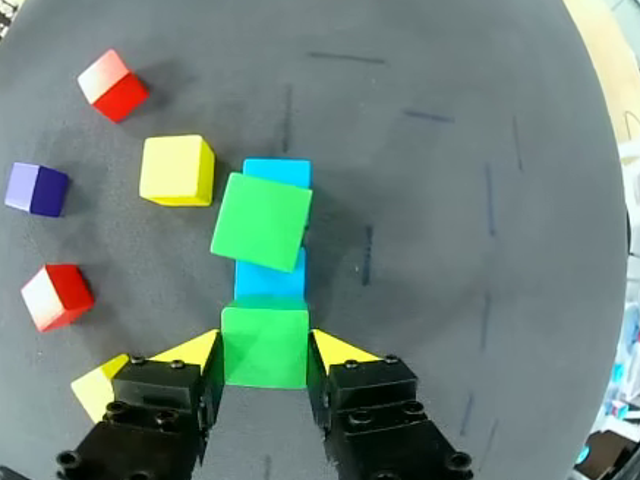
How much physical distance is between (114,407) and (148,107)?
170 mm

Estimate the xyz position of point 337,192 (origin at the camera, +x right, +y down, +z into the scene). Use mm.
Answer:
(10, -26, 166)

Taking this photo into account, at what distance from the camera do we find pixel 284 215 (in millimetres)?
104

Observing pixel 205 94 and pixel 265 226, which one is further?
pixel 205 94

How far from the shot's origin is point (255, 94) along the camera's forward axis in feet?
0.539

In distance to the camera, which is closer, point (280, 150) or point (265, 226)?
point (265, 226)

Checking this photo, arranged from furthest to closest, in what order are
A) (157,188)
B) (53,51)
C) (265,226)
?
(53,51)
(157,188)
(265,226)

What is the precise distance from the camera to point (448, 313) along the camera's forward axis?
0.169 m

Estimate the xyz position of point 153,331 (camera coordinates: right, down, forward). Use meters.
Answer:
(-0.093, 0.054, 0.152)

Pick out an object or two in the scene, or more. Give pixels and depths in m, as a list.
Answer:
- blue cubes (271, 277): 0.130 m

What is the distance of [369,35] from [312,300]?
173 mm

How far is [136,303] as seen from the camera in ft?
0.497

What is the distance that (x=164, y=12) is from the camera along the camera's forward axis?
0.161 metres

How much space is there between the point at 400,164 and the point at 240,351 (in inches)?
5.15

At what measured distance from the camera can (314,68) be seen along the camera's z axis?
0.554ft

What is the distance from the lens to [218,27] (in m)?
0.164

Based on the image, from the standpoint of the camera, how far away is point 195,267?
15.6cm

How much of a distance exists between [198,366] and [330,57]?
0.596ft
